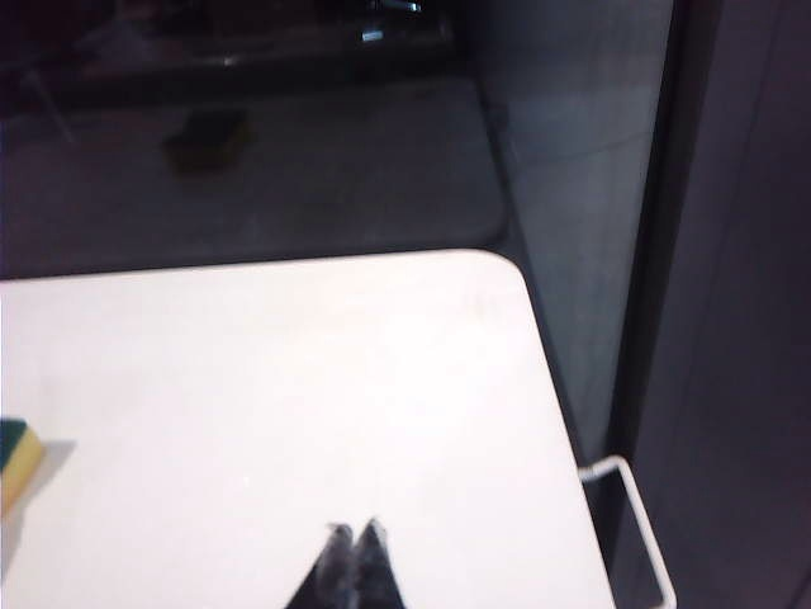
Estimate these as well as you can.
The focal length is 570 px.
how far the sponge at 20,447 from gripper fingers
around 0.30 meters
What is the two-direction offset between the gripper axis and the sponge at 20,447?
left 0.21 meters, down 0.15 meters
